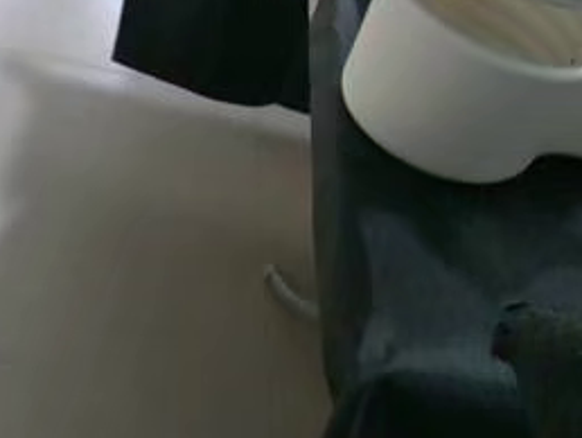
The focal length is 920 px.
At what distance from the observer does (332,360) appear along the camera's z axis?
0.652 feet

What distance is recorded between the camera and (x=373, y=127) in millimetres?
233

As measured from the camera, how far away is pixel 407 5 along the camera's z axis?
0.22m

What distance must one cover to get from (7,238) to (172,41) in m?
0.32

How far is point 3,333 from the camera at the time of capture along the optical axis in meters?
0.91

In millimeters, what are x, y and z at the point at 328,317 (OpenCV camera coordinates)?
(8, 22, 207)

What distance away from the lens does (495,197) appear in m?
0.23

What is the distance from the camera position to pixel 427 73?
217 mm

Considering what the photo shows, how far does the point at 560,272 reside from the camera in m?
0.22

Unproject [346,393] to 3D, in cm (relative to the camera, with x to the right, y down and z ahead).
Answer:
(1.1, 3.5, 18.6)

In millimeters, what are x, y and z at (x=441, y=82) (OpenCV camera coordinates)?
(33, -30, 217)

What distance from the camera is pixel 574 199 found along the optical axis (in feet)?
0.80

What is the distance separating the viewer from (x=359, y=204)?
21.6cm
